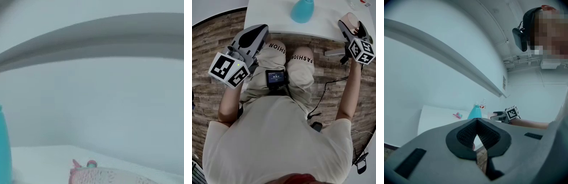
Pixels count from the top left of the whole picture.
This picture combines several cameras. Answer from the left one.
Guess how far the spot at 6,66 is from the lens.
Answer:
approx. 63.3 in
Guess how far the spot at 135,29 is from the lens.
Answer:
approx. 29.0 in
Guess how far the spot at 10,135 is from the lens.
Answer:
approx. 45.7 in
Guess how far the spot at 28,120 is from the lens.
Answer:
approx. 41.6 in
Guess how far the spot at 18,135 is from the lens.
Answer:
approx. 42.7 in
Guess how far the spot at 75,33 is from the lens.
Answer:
approx. 36.2 in
